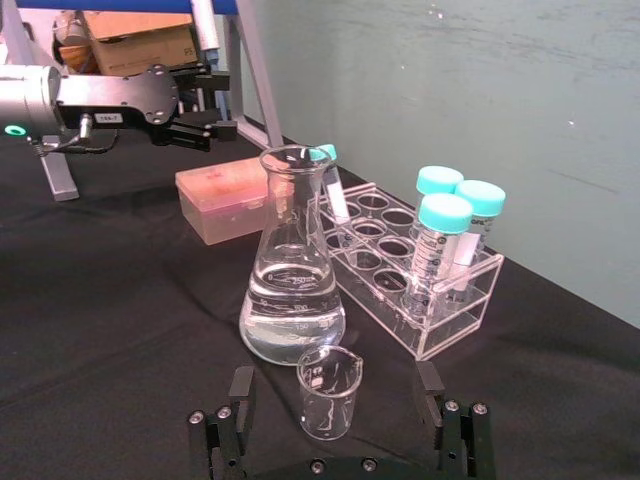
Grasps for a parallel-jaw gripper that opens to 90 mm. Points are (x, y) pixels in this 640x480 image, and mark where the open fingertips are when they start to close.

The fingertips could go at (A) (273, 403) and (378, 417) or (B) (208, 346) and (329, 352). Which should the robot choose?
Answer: A

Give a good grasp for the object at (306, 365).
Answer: [[279, 392], [374, 404]]

